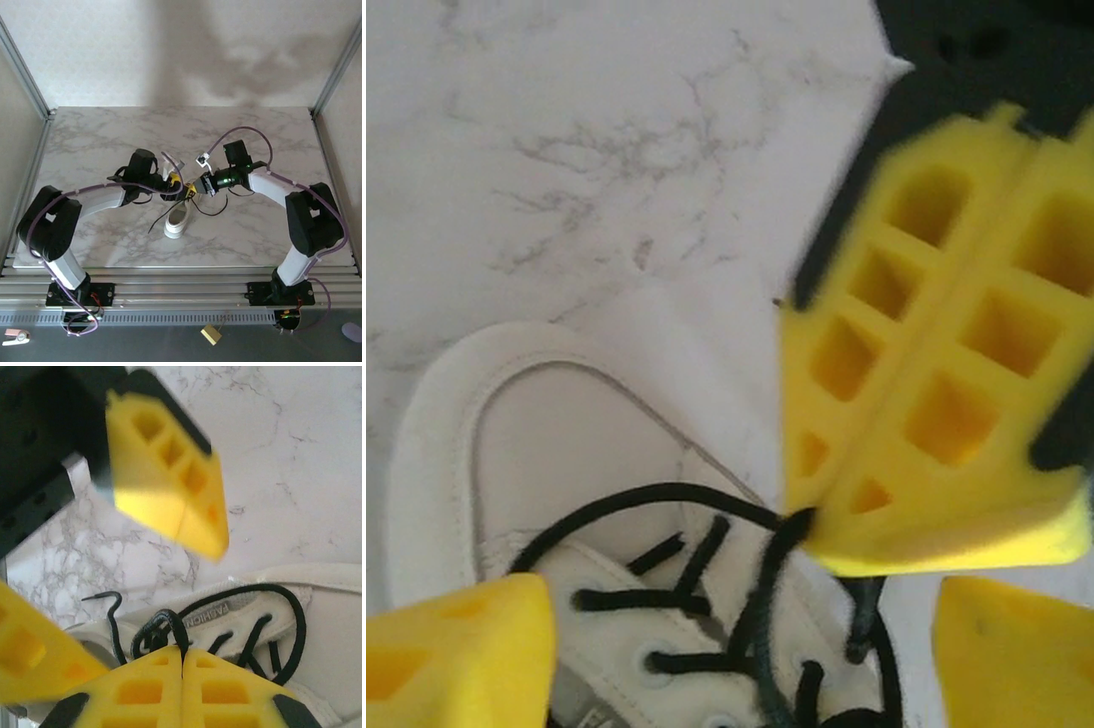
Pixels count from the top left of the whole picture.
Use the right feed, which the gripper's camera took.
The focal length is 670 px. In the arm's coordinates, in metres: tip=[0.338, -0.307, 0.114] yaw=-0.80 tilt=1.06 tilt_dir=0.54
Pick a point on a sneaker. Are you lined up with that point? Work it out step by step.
Sneaker: pixel (536, 440)
Spot straight below the gripper: (662, 650)
Gap right in the picture ≈ -0.030 m
Gap up in the picture ≈ 0.044 m
Picture right, in the arm's axes = (cos(yaw), sin(yaw)) = (cos(-0.80), sin(-0.80)) = (0.697, -0.717)
Picture up, in the arm's axes = (-sin(yaw), cos(yaw)) = (0.717, 0.697)
Move = gap right × picture right + gap up × picture up = -0.030 × (0.697, -0.717) + 0.044 × (0.717, 0.697) = (0.011, 0.052) m
Target = tip + move = (0.338, -0.307) + (0.011, 0.052) = (0.349, -0.255) m
Distance to move = √(0.011² + 0.052²) = 0.053 m
Lined up (within 0.02 m)? 0.053 ≥ 0.02, so no
